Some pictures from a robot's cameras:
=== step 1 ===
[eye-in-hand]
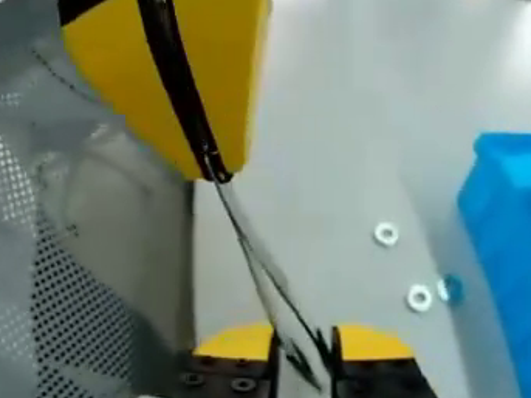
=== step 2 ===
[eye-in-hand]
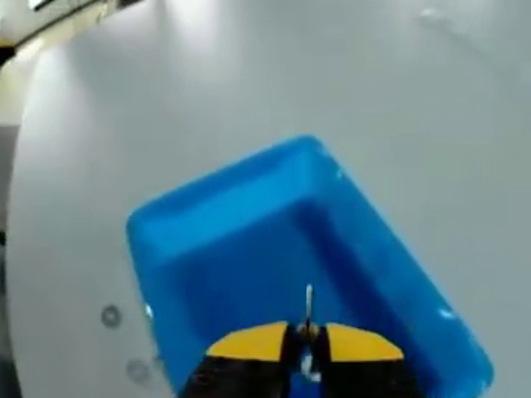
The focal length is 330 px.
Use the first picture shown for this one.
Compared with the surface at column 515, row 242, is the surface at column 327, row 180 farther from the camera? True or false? True
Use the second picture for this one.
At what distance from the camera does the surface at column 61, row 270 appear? Roughly 227 mm
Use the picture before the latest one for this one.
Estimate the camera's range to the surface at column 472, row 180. Roughly 170 mm
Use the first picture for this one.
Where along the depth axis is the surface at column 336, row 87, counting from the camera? Roughly 279 mm
